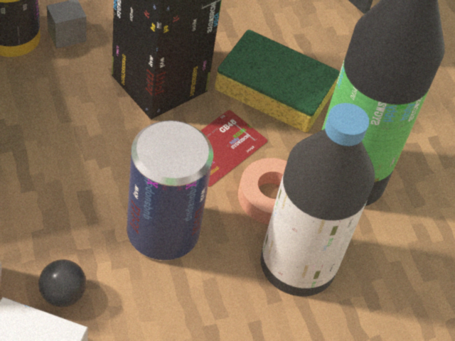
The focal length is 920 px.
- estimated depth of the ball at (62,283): 745 mm
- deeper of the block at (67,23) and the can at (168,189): the block
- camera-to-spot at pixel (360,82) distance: 751 mm
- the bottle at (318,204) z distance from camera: 698 mm
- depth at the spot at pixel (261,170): 862 mm
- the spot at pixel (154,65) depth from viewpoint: 846 mm
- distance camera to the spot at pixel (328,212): 703 mm
